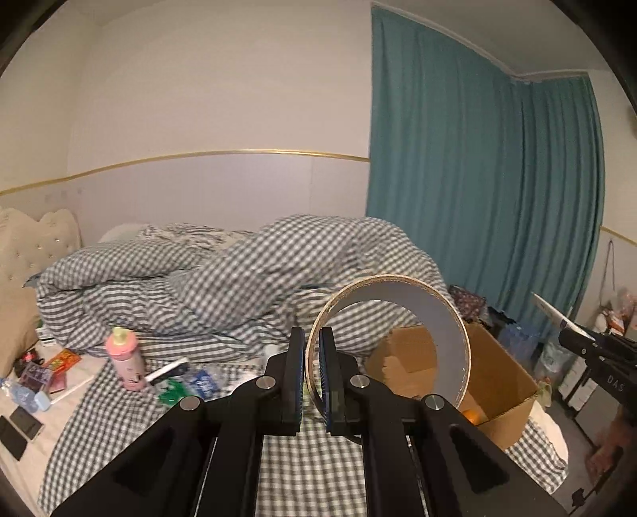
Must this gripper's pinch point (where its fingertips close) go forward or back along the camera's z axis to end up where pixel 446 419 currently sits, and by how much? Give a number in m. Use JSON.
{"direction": "back", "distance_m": 0.075}

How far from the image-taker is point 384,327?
58.7cm

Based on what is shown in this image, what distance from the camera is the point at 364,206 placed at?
1.416 metres

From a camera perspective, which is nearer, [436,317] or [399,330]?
[436,317]

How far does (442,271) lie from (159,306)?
76.88 inches

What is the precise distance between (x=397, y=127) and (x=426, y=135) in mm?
237

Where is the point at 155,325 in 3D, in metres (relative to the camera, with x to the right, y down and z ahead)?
(-0.373, 0.130, 0.505)

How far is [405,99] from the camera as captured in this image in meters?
1.215

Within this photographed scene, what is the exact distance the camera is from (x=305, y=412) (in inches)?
17.97

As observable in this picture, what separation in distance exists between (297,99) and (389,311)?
1.221 m

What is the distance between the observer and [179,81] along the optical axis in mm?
959

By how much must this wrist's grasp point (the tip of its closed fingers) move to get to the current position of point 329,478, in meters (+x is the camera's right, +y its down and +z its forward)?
(0.036, 0.319, 0.178)

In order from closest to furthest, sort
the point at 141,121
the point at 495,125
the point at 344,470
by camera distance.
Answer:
the point at 344,470
the point at 141,121
the point at 495,125

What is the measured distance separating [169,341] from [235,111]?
3.973ft

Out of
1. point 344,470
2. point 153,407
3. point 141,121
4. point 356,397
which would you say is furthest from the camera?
point 141,121

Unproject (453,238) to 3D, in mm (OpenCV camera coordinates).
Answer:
(1143, -269, 1689)

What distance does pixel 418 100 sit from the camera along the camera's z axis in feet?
4.015

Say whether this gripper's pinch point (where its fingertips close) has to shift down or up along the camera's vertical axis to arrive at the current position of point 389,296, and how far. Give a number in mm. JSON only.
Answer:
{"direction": "up", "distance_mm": 19}

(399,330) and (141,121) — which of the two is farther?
(141,121)

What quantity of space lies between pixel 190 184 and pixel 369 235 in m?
1.071

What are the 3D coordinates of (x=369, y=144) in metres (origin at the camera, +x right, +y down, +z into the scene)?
(0.358, -0.758, 1.289)

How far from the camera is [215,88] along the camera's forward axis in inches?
40.45

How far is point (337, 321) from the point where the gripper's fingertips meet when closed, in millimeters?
450

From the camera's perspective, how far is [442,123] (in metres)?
1.308

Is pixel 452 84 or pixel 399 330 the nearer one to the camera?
pixel 399 330

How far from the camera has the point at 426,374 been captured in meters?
0.538

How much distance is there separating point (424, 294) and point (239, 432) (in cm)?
12.0
